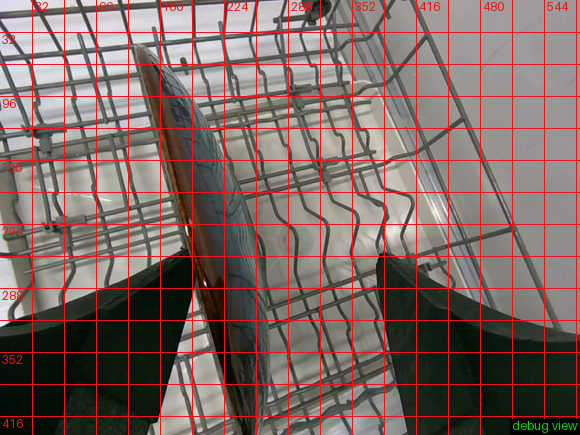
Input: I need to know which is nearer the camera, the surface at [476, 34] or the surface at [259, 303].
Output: the surface at [259, 303]
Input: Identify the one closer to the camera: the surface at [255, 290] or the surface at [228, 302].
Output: the surface at [228, 302]
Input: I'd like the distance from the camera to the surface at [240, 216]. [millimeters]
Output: 140 millimetres
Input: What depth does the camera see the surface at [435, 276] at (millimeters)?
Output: 356 millimetres
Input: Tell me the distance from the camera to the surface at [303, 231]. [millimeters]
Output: 339 millimetres
